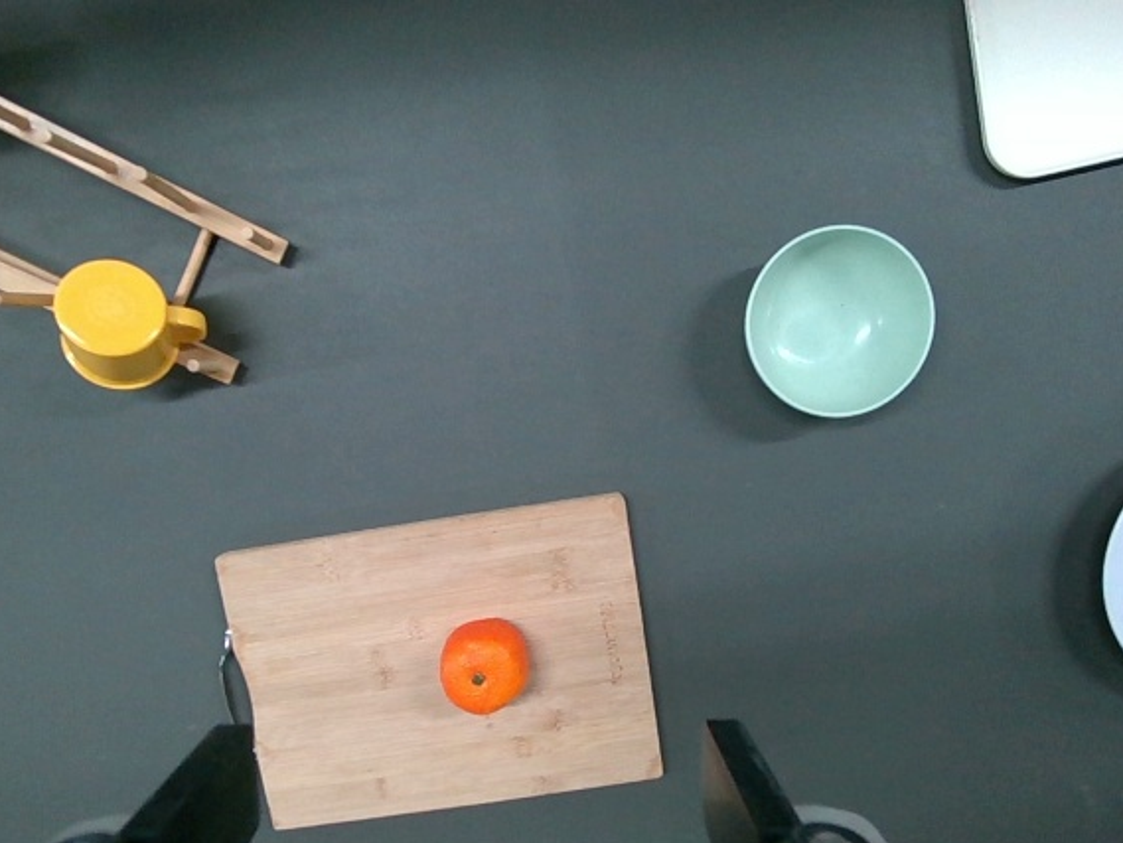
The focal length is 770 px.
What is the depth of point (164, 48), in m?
0.574
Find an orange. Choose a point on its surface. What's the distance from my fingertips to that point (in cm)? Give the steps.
Where the fingertips would meet: at (482, 771), depth ≈ 16.4 cm
Orange: at (482, 666), depth ≈ 56.2 cm
Forward = object depth − fingertip depth = 56.2 − 16.4 = 39.8 cm
Right of the fingertips ≈ -2.5 cm
Down from the fingertips ≈ 7.3 cm
Distance = √(forward² + right² + down²) = √(39.8² + (-2.5)² + 7.3²) = 40.5 cm
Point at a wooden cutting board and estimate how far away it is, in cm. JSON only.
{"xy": [370, 654], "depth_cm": 62.1}
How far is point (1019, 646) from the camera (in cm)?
62.4
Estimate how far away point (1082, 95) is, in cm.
56.6
